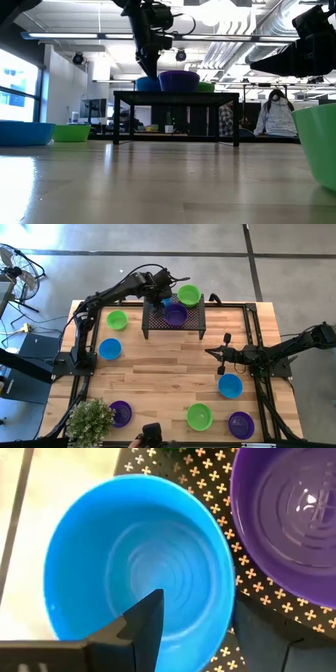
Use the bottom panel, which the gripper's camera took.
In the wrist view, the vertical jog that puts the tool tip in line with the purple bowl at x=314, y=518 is 38 mm up.
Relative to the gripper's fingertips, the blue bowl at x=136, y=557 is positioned 42 mm to the left, 11 mm up and 42 mm forward.
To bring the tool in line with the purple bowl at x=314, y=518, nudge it right.
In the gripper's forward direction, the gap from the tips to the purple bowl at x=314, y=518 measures 44 mm.
